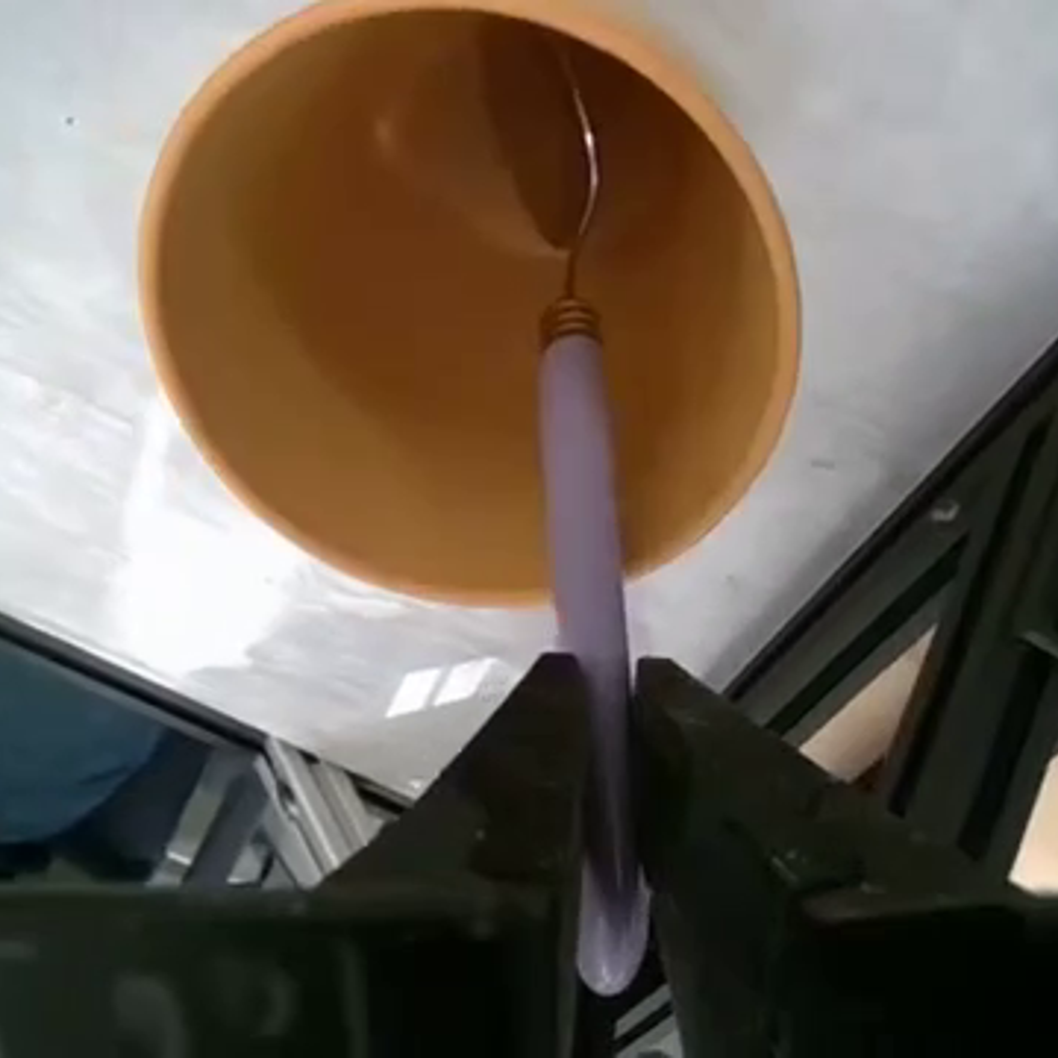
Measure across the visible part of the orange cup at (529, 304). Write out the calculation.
Physical size ≈ 7.5 cm
Opposite edges: (142, 304), (794, 304)
Size in pixels = 794 − 142 = 652 px
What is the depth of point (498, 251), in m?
0.174
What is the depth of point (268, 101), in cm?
11.8
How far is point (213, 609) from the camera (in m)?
0.294
